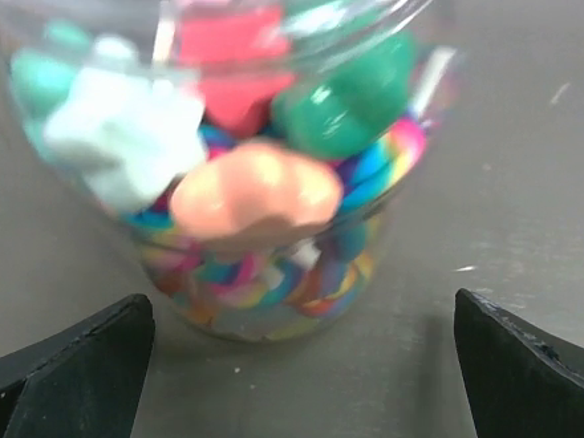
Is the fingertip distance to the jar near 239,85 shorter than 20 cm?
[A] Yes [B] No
A

